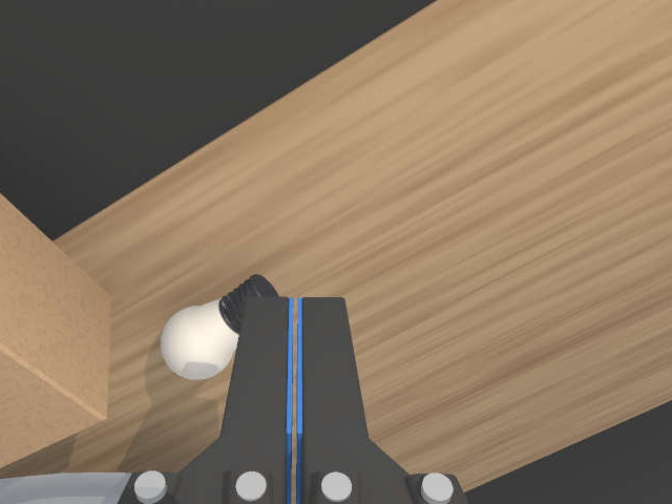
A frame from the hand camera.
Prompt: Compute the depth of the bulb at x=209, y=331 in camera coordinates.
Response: roughly 0.175 m

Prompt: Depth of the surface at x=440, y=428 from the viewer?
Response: roughly 0.282 m

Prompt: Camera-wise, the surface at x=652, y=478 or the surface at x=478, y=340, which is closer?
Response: the surface at x=478, y=340

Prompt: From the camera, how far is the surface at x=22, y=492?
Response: roughly 0.216 m

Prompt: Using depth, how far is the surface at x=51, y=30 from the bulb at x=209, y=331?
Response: roughly 0.090 m

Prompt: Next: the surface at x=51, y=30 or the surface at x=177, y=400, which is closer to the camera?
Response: the surface at x=51, y=30

